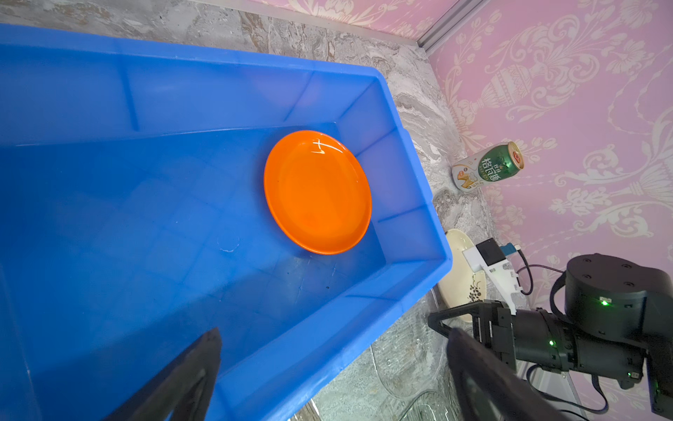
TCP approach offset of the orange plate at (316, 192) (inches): 8.3
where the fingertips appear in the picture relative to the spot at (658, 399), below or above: above
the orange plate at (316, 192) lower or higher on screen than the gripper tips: higher
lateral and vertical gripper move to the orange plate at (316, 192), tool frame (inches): left by 0.7 and down by 1.2
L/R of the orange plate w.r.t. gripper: left
